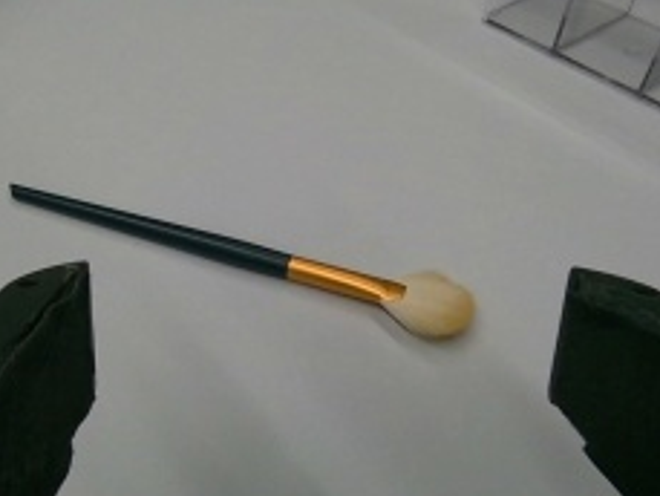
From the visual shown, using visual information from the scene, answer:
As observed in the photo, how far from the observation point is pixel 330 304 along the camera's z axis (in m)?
0.191

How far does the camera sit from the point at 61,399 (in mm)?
79

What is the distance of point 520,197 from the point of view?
0.226 meters

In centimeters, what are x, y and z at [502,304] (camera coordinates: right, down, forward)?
(5.1, 1.7, 19.3)

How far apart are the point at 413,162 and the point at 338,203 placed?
0.036 metres

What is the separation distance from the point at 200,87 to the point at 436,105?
0.327 ft

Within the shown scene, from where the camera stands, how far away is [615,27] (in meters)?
0.265

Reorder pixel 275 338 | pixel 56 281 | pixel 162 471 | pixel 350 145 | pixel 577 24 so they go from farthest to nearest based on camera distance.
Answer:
pixel 577 24 → pixel 350 145 → pixel 275 338 → pixel 162 471 → pixel 56 281

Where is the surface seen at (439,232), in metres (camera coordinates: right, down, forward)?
(0.036, -0.005, 0.213)

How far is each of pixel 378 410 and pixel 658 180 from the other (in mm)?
140

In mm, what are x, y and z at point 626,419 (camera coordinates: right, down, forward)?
(38, 22, 86)

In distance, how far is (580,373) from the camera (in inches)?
3.70

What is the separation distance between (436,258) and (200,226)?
79 millimetres

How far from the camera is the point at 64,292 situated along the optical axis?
81mm

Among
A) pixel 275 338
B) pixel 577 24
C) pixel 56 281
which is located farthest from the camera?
pixel 577 24

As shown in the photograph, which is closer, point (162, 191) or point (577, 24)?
point (162, 191)

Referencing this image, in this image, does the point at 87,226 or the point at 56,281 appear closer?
the point at 56,281

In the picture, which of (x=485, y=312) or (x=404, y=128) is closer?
(x=485, y=312)

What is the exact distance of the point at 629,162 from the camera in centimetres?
24.1

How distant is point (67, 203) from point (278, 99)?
0.098 m

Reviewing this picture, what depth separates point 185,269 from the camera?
198 millimetres

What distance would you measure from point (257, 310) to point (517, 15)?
19.6 centimetres

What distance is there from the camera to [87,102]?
0.257 metres
